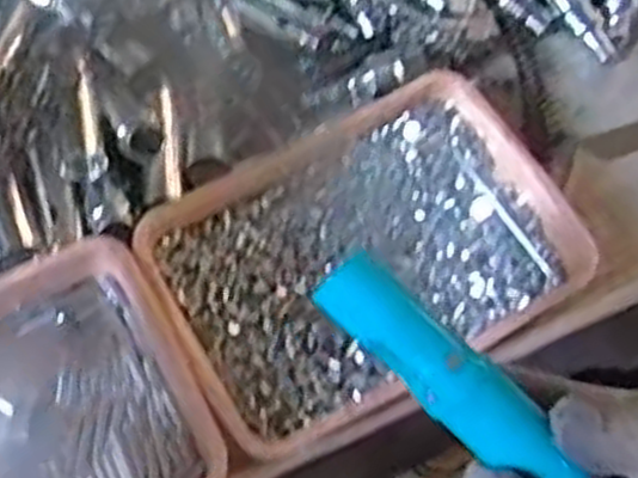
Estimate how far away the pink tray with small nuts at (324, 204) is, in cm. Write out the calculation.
Edges: (191, 357), (548, 174)
Actual size: about 20.4 cm
Size in pixels = sqrt((548 - 191)^2 + (357 - 174)^2) = 401 px
Focal length: about 950 px
Distance from the camera = focal length * actual size / size in pixels = 950 * 20.4 / 401 = 48.3 cm
